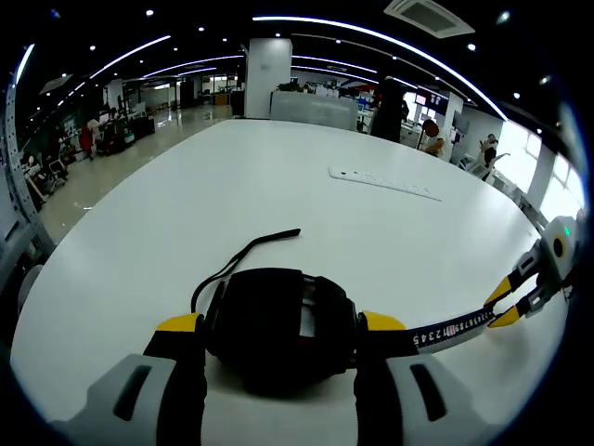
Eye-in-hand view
Prompt: How far into the scene is the surface at x=274, y=137, counting from the camera?
[1] 602mm [2] 325mm [3] 95mm [4] 175mm
Response: [1] 602mm

Prompt: Is the gap between the camera and the surface at x=259, y=92 smaller than 8000mm?
[1] Yes [2] No
Response: [1] Yes

Prompt: The surface at x=148, y=242 is how far from the camera?
[1] 210mm [2] 877mm [3] 1793mm [4] 429mm
Response: [1] 210mm

Prompt: From the camera's viewpoint, is the surface at x=234, y=242 closer in than the surface at x=368, y=75?
[1] No [2] Yes
Response: [2] Yes

Prompt: Which is the far one, the surface at x=159, y=221 or the surface at x=264, y=76?
[1] the surface at x=159, y=221 [2] the surface at x=264, y=76
Response: [2] the surface at x=264, y=76

Prompt: What's the distance between the surface at x=368, y=75 and the surface at x=274, y=137?
[1] 3652mm [2] 6047mm
Response: [2] 6047mm

